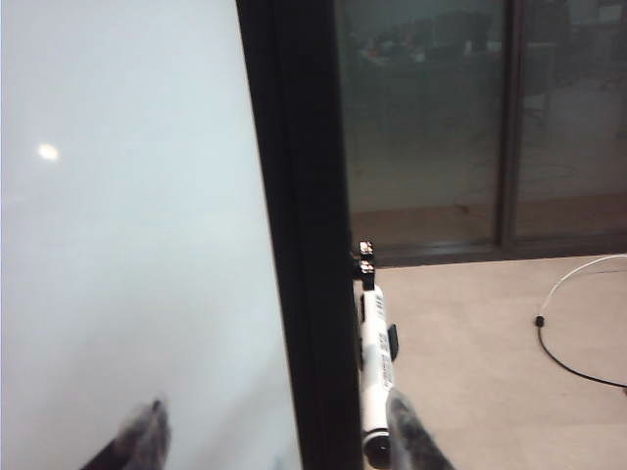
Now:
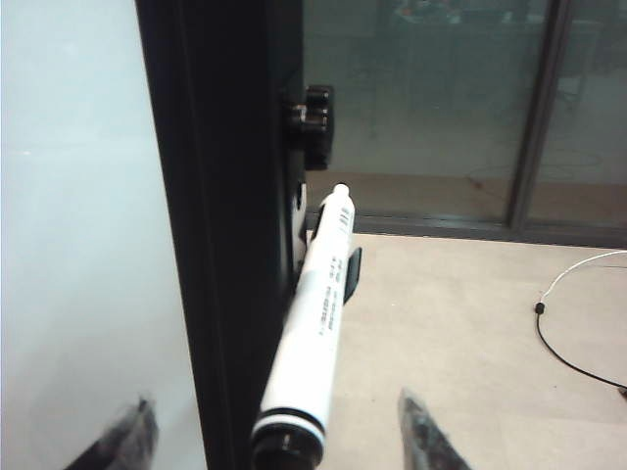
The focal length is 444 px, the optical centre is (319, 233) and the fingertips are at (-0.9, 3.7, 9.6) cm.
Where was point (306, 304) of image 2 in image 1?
[373, 368]
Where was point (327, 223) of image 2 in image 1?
[370, 310]
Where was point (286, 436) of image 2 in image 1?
[382, 442]
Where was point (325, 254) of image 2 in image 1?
[374, 332]
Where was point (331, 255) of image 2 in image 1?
[378, 332]
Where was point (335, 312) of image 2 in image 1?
[390, 370]
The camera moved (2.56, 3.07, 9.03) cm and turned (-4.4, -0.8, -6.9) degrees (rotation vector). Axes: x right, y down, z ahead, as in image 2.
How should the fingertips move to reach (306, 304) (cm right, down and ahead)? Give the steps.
In image 1: (373, 368)
Lens distortion: small
With the camera's turn undone = (373, 368) rotated by (4.4, 0.8, 6.9) degrees = (364, 338)
Disparity in x = 364 - 306 = 58 px
Pixels from centre = 364 - 319 = 45 px
Depth = (focal length · move right - pixels from centre · move ahead) / disparity = (444 · 2.56 - 45 · 9.03) / 58 = (1136.64 - 406.35) / 58 = 730.29 / 58 = 12.6 cm
Right of the camera = (x - centre x) · depth / focal length = (306 - 319) · 12.6 / 444 = -0.4 cm
Down from the camera = (y - centre y) · depth / focal length = (304 - 233) · 12.6 / 444 = 2.0 cm
Offset = (right, down, depth) - fingertips = (-0.4, 2.0, 12.6) - (-0.9, 3.7, 9.6) = (0.5, -1.7, 3.0) cm
Between the fingers? no
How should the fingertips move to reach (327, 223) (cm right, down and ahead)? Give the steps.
In image 1: (370, 310)
Lens distortion: small
With the camera's turn undone = (370, 310) rotated by (4.4, 0.8, 6.9) degrees = (368, 281)
Disparity in y = 281 - 223 = 58 px
Pixels from centre = 281 - 233 = 48 px
Depth = (focal length · move down - pixels from centre · move ahead) / disparity = (444 · 3.07 - 48 · 9.03) / 58 = (1363.08 - 433.44) / 58 = 929.64 / 58 = 16.0 cm
Right of the camera = (x - centre x) · depth / focal length = (327 - 319) · 16.0 / 444 = 0.3 cm
Down from the camera = (y - centre y) · depth / focal length = (223 - 233) · 16.0 / 444 = -0.4 cm
Offset = (right, down, depth) - fingertips = (0.3, -0.4, 16.0) - (-0.9, 3.7, 9.6) = (1.2, -4.1, 6.4) cm
Between the fingers? no
